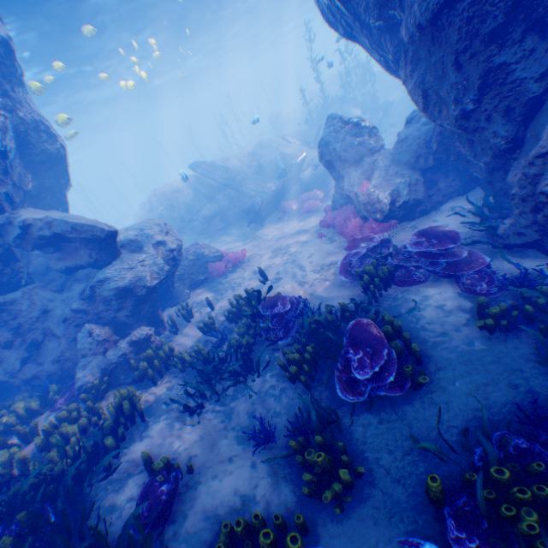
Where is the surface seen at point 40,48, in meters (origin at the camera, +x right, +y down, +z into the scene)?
(-13.34, -12.90, 15.66)

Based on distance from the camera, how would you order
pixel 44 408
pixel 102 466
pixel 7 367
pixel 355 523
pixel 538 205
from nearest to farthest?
pixel 355 523 → pixel 538 205 → pixel 102 466 → pixel 44 408 → pixel 7 367

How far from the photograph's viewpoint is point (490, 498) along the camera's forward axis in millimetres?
3123

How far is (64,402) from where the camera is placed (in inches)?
279

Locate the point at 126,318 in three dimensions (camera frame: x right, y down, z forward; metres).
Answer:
(-4.60, 1.37, 8.53)

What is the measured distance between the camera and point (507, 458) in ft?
11.2

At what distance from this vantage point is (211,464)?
495 centimetres

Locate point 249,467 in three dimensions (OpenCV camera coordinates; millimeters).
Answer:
(-425, 3379, 4773)

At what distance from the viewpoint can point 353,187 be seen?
959 centimetres

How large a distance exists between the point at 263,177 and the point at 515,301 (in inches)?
684

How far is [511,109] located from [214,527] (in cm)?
890

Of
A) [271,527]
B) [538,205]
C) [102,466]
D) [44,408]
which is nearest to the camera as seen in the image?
[271,527]

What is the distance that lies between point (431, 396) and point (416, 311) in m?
2.00

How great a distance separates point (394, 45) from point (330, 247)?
577 centimetres

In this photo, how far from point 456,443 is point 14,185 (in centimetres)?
1294

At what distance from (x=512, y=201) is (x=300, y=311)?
538cm

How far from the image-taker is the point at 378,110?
82.6ft

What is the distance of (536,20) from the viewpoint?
4426 mm

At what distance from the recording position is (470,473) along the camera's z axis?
3.35 metres

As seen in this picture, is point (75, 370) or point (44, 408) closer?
point (44, 408)

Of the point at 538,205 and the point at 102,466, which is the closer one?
the point at 538,205

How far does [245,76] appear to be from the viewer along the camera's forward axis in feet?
227

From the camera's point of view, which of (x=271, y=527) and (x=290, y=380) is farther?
(x=290, y=380)
